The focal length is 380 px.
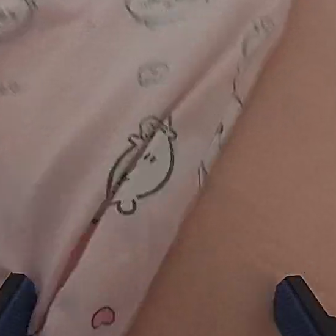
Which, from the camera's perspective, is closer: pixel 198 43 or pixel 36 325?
pixel 36 325

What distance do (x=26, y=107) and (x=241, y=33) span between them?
0.095 meters

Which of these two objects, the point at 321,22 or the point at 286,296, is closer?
the point at 286,296

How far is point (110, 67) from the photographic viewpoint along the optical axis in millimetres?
145

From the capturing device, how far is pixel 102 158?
125mm

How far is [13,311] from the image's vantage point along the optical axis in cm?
9.0

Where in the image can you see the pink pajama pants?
(96, 48)

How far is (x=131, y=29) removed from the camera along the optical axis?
0.155 m

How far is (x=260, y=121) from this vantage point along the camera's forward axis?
5.89 inches

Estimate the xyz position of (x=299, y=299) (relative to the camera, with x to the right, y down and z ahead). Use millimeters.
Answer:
(37, 37, 99)

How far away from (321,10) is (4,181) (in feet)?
0.584

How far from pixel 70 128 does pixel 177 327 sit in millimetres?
78

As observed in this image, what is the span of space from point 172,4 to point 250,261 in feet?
0.383

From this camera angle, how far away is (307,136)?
0.147m

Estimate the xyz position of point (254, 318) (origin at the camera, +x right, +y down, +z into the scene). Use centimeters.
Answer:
(2.9, 5.1, 11.8)

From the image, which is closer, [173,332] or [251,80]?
[173,332]

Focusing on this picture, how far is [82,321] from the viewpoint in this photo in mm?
104

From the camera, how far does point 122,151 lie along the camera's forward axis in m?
0.126
